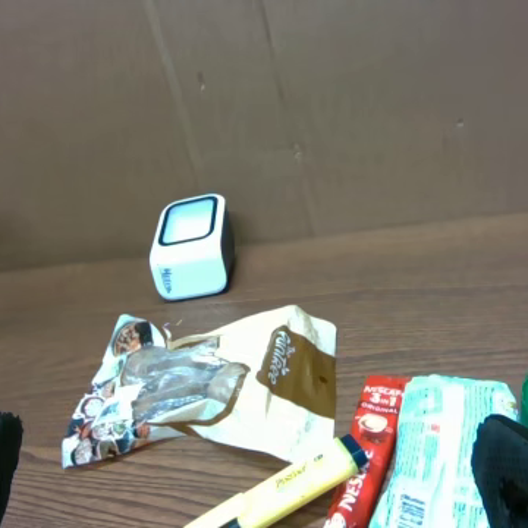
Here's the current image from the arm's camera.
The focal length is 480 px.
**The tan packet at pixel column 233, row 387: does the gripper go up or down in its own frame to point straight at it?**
Down

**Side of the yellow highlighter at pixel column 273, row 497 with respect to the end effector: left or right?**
Right

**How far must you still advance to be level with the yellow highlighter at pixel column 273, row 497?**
Approx. 0.120 metres

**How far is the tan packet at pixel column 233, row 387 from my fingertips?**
Approx. 0.260 metres

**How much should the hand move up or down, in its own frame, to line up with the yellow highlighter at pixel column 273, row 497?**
Down: 0.166 metres

